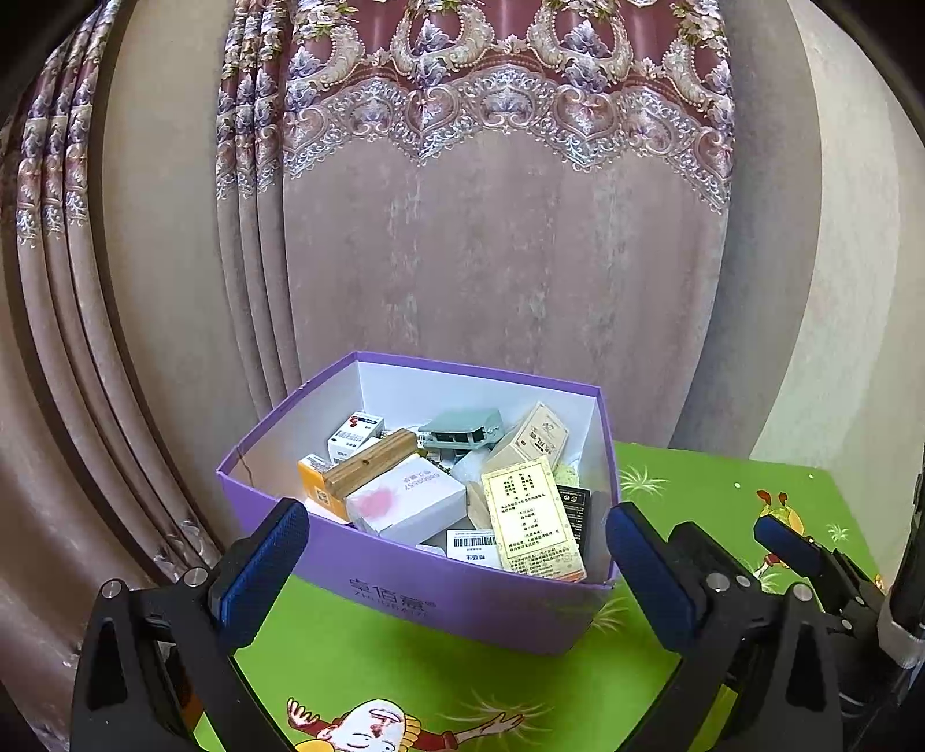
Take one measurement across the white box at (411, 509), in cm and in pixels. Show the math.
Actual size ≈ 7.0 cm
Edges: (387, 471), (429, 537)
Size in pixels = √((429 - 387)² + (537 - 471)²) = 78 px
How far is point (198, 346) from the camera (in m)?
0.64
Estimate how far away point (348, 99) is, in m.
0.48
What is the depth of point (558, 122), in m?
0.42
